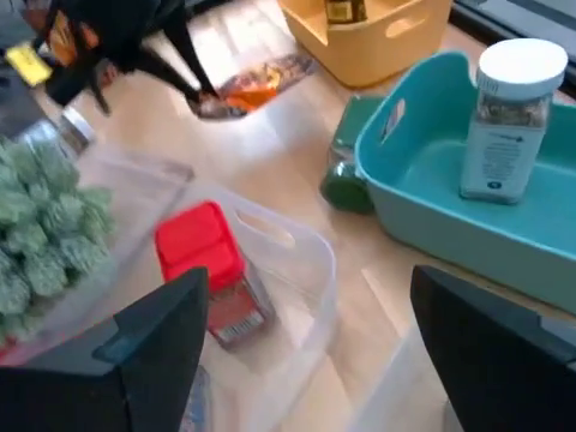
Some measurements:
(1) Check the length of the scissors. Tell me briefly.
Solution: No scissors in view, so I can't say.
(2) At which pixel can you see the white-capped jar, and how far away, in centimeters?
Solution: (507, 120), 24.0 centimeters
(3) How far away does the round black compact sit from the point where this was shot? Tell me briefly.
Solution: I can't find the round black compact in this picture.
